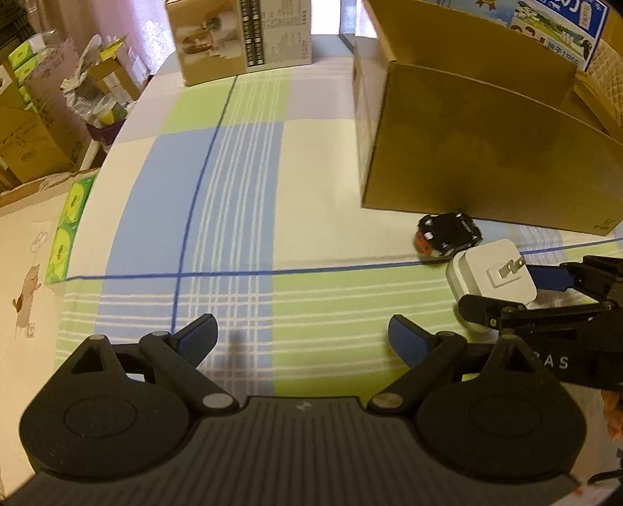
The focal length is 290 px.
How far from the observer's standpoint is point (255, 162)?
0.25 meters

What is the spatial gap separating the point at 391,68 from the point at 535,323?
0.15 m

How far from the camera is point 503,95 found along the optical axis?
11.5cm

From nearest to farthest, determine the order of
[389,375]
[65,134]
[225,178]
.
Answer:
1. [389,375]
2. [225,178]
3. [65,134]

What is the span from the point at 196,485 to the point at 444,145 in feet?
0.63

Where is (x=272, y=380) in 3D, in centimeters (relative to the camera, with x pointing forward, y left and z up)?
(16.6, 1.9, -8.2)

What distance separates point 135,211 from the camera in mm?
230

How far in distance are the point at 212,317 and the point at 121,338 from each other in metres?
0.11

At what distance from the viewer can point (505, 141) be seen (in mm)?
142

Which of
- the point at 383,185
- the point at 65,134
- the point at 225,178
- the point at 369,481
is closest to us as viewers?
the point at 369,481

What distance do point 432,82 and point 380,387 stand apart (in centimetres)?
17.9

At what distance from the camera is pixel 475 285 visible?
167 millimetres

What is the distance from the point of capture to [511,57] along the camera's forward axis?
0.768ft

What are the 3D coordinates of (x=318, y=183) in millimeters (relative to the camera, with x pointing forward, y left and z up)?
(240, -13, 54)

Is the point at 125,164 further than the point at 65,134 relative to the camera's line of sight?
No

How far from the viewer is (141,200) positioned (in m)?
0.24

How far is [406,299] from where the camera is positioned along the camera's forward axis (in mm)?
191

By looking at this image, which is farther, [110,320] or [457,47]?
[457,47]

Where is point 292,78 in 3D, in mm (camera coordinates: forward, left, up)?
(329, 14, 218)

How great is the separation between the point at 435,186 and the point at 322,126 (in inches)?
5.47

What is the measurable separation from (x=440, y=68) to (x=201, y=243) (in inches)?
13.37

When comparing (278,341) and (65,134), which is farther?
(65,134)

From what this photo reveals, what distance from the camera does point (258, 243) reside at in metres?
0.21
